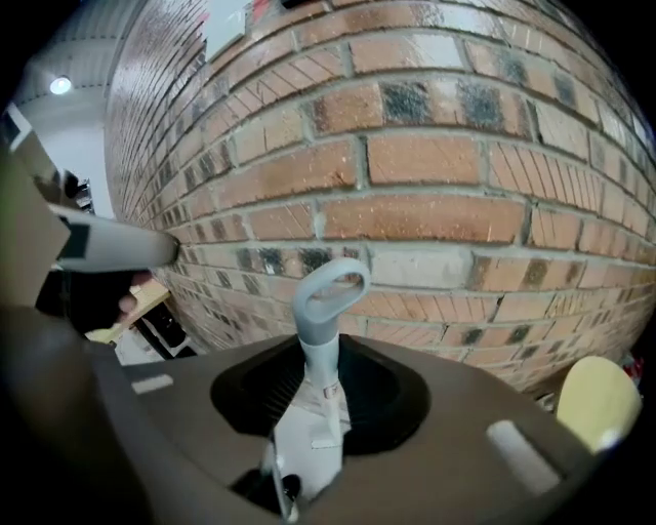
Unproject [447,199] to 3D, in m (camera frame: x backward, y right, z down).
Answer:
(-0.123, 0.117, -0.060)

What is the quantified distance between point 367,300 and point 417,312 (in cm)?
7.2

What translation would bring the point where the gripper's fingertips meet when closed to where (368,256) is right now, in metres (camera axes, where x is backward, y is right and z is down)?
(-0.074, 0.055, -0.057)

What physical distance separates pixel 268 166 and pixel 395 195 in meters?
0.16

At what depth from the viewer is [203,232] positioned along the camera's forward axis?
0.28 meters

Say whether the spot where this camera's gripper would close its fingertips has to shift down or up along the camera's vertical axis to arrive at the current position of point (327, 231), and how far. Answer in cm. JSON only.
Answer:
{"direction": "up", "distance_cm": 8.8}

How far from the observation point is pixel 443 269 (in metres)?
0.15

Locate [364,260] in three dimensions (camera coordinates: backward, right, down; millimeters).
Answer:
(-184, 44, 1)

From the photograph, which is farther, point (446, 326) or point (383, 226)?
point (446, 326)

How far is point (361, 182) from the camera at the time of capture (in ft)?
0.48

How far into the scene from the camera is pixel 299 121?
13.5cm

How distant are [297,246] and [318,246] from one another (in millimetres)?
31

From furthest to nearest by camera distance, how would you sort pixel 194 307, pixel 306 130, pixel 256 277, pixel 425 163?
pixel 194 307, pixel 256 277, pixel 306 130, pixel 425 163

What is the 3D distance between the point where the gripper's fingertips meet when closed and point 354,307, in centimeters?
12.6

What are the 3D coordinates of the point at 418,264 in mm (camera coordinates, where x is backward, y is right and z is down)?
(-162, 104, 4)

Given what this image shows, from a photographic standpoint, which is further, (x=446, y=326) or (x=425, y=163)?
(x=446, y=326)

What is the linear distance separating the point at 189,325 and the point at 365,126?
1408mm

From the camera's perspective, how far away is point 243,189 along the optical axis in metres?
0.20

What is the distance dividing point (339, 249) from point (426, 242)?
0.10 m

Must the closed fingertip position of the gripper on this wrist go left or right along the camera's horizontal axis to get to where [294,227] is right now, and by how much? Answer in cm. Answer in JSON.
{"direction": "left", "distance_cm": 3.7}

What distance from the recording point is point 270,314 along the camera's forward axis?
316mm

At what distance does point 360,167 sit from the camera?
14.0 cm

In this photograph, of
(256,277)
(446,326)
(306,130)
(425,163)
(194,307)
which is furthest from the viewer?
(194,307)

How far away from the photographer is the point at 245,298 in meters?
0.33

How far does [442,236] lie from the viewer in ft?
0.46

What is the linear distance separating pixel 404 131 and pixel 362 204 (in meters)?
0.08

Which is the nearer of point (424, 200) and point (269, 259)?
point (424, 200)
